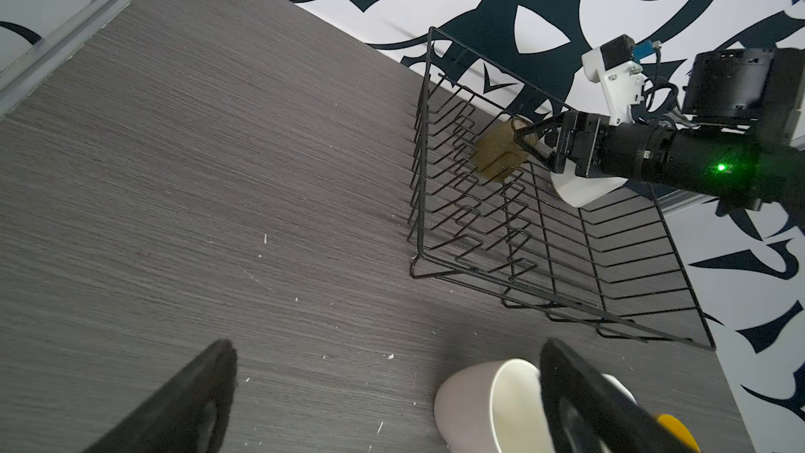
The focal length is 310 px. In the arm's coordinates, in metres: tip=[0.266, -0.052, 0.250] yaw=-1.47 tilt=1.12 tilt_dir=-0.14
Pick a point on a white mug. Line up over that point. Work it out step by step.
White mug: pixel (490, 414)
Going straight down, the gripper lands at: (261, 394)
Offset right in the picture ≈ 0.161 m
Offset up in the picture ≈ -0.015 m
Picture right, in the arm's axes = (cos(yaw), sin(yaw)) = (cos(-1.47), sin(-1.47)) = (0.101, -0.995)
Picture up, in the arm's axes = (-sin(yaw), cos(yaw)) = (0.995, 0.101)
Move = offset right × picture right + offset up × picture up = 0.161 × (0.101, -0.995) + (-0.015) × (0.995, 0.101) = (0.001, -0.162) m
New position = tip + move = (0.266, -0.052) + (0.001, -0.162) = (0.267, -0.214) m
Length of the move = √(0.001² + (-0.162)²) = 0.162 m
Lined up already (within 0.02 m)? 0.162 ≥ 0.02, so no
